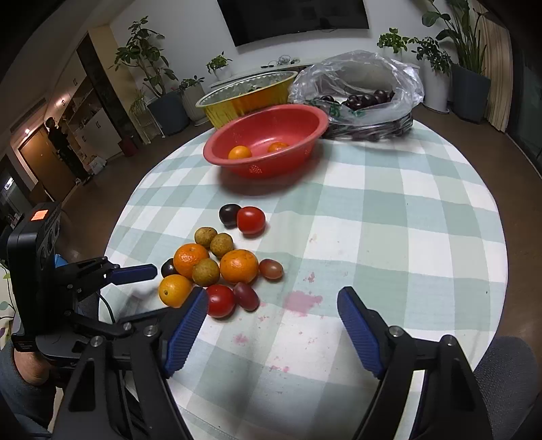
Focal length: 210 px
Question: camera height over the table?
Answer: 177 millimetres.

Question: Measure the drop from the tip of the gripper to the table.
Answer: 55 millimetres.

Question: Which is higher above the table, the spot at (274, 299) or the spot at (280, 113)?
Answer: The spot at (280, 113).

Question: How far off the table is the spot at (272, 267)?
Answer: 17 millimetres.

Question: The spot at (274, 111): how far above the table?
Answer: 52 millimetres.

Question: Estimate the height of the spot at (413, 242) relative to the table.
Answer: 0 millimetres.

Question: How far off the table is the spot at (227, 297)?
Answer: 20 millimetres.

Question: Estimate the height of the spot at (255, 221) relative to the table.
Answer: 20 millimetres.

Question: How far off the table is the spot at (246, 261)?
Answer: 26 millimetres.

